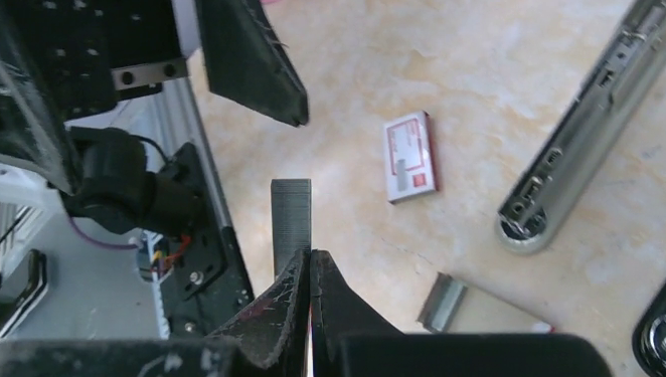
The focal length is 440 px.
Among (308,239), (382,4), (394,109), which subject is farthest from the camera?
(382,4)

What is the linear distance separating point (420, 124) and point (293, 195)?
22.7 centimetres

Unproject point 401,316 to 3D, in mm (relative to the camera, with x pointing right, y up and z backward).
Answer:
(50, -93, -315)

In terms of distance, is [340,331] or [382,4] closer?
[340,331]

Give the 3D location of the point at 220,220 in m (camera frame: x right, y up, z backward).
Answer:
(-0.121, -0.035, -0.466)

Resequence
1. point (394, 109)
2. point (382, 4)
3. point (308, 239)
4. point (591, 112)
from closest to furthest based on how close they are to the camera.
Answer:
1. point (308, 239)
2. point (591, 112)
3. point (394, 109)
4. point (382, 4)

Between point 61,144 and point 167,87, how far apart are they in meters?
0.580

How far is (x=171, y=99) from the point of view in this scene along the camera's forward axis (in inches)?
24.94

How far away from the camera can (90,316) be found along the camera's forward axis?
565mm

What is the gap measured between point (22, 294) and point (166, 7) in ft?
2.222

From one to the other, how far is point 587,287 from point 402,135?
0.549 feet

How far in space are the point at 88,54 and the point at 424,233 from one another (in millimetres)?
242

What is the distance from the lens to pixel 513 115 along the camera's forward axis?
0.315 metres

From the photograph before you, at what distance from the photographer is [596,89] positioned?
261 mm

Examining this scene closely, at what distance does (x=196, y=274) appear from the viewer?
443 mm

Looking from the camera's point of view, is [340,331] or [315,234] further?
[315,234]

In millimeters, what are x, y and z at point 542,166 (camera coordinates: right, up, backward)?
(126, 13, -263)

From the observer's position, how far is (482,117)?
1.078 ft

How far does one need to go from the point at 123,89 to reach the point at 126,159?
0.790 feet

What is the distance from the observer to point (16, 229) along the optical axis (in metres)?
0.836

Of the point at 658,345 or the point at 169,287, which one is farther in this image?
the point at 169,287

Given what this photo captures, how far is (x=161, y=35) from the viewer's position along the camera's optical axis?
0.661 ft

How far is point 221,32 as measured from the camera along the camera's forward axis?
0.176m
